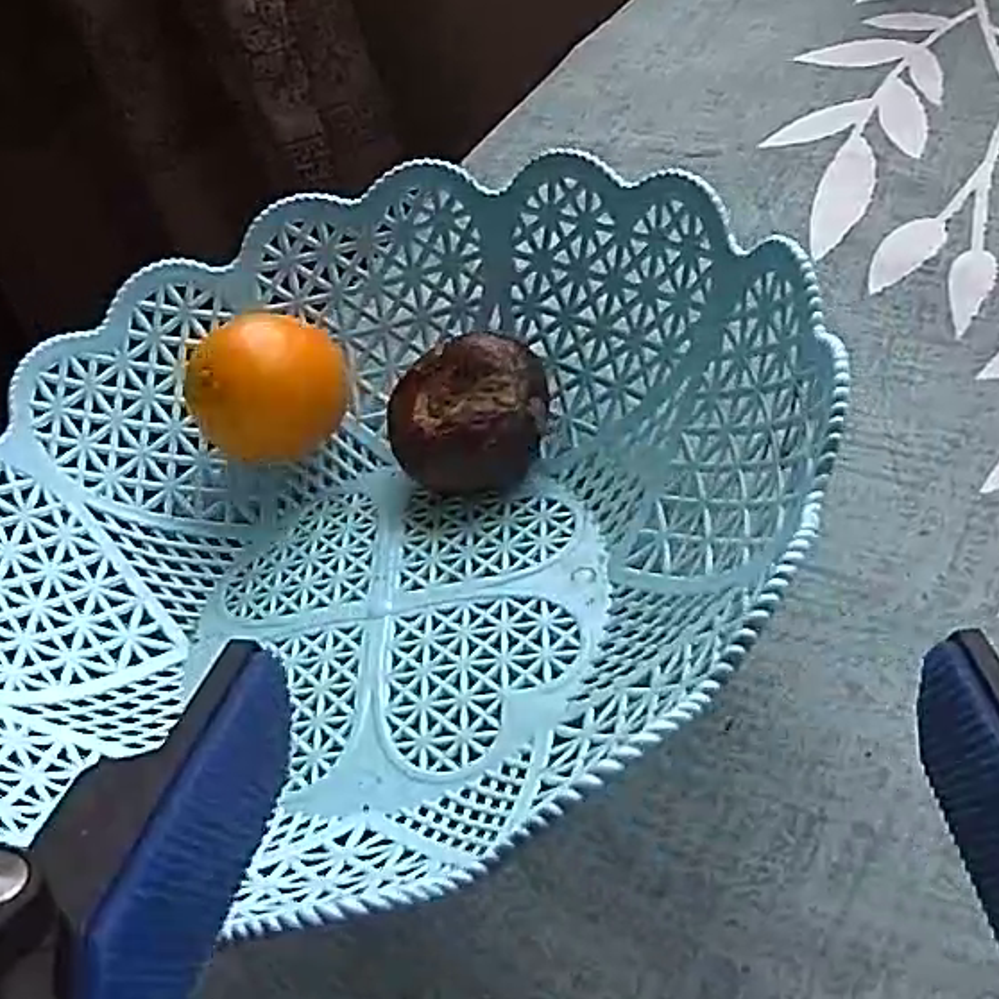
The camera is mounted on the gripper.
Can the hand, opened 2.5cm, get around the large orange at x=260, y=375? No.
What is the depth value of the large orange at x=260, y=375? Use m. Roughly 0.249m.
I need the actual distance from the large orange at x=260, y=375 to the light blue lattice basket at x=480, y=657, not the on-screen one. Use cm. About 8.3cm, straight-line.
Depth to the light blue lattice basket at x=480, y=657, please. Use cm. 22.8cm, roughly.
